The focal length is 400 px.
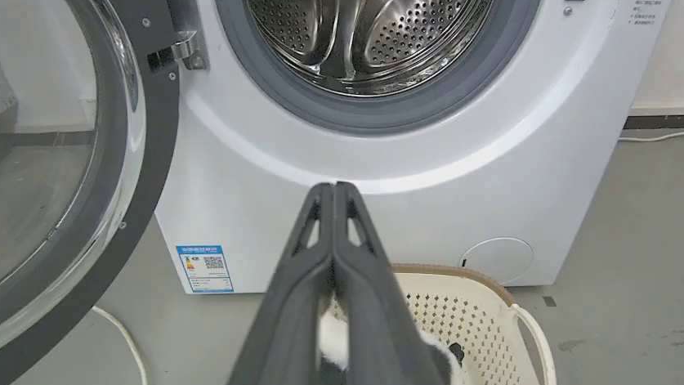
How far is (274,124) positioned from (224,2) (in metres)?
0.150

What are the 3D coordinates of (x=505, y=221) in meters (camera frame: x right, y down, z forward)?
(0.232, 0.043, 0.570)

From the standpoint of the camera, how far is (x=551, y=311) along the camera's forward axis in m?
0.658

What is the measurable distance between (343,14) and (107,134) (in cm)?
54.5

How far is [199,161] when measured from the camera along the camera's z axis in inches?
19.78

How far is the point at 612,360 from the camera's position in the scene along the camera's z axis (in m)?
0.589

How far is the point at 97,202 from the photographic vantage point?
323mm

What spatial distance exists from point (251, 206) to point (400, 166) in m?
0.208

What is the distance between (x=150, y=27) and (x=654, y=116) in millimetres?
1248

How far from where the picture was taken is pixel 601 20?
406 millimetres

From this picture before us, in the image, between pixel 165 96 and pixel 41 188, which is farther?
pixel 165 96

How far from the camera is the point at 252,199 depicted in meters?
0.541

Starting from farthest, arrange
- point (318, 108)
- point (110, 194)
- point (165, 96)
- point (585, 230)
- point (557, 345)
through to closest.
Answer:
point (585, 230), point (557, 345), point (318, 108), point (165, 96), point (110, 194)

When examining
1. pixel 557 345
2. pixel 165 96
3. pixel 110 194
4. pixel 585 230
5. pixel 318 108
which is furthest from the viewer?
pixel 585 230

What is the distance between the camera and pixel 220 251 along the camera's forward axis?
0.601 metres

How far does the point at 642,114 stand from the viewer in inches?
41.42

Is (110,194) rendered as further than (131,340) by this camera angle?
No

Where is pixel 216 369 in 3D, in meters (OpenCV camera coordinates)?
(-0.186, 0.260, 0.597)

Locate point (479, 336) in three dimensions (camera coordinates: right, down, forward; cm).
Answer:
(18.4, 19.4, 54.3)

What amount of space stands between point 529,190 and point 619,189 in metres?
0.527

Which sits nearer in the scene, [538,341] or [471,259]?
[538,341]

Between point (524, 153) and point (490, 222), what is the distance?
12.0 centimetres

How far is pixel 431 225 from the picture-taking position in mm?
572
